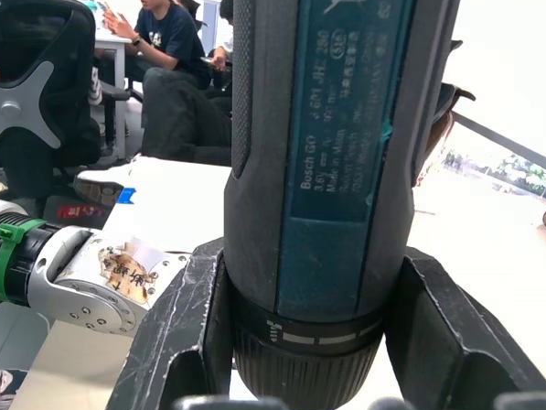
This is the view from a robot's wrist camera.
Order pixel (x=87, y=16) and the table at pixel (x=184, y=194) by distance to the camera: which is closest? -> the table at pixel (x=184, y=194)
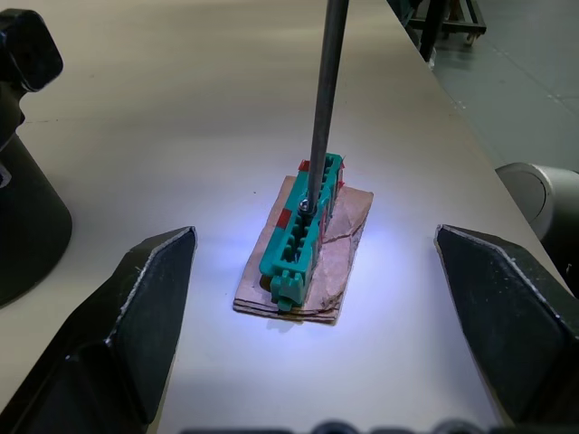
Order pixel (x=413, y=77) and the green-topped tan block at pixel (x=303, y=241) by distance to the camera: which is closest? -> the green-topped tan block at pixel (x=303, y=241)
